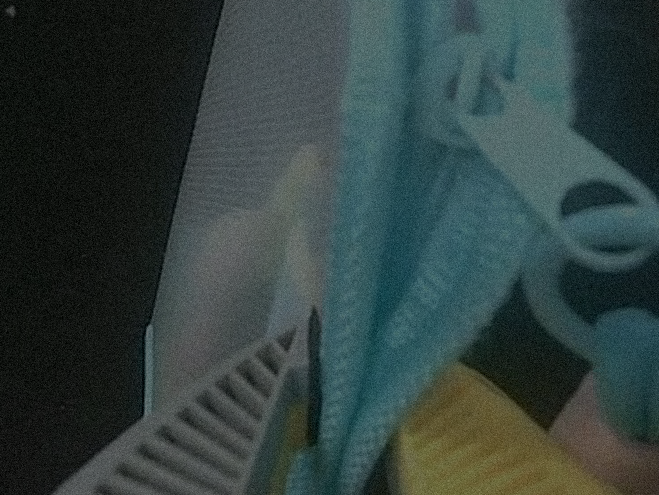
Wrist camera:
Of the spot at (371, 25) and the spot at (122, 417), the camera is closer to the spot at (371, 25).
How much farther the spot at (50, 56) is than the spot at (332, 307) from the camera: 27.4 centimetres.
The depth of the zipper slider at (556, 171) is 9.2 centimetres.
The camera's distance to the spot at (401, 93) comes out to 9.8 centimetres.
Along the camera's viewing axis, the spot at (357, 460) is 11.1 centimetres out.
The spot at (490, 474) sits 9.4 centimetres from the camera.
